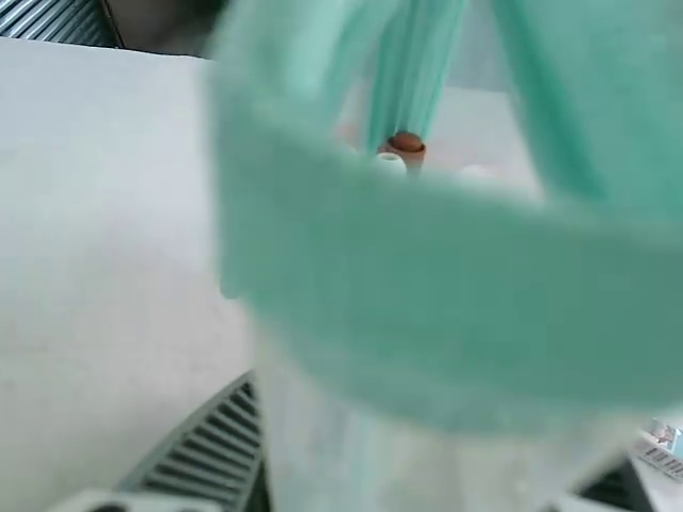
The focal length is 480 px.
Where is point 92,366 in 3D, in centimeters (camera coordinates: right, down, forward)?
(-10.7, 5.2, 21.9)

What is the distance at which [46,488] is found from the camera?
0.19 meters

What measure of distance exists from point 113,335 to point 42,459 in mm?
57

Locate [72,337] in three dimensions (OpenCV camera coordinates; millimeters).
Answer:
(-120, 40, 226)

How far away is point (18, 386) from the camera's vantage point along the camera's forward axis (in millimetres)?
212

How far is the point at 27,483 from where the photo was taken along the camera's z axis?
191 millimetres

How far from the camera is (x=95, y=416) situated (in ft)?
0.68

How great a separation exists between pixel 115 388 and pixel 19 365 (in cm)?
4.6

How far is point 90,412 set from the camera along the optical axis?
208 mm

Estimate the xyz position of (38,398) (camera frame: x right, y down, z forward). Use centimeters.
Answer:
(-12.6, 6.4, 21.0)

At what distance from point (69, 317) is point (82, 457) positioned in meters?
0.07

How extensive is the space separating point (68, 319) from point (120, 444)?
0.219 feet

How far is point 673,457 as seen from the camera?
0.750ft

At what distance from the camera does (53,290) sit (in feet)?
0.78

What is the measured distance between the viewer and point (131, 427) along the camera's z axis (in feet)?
0.68

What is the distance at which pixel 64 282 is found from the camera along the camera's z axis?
0.24 m
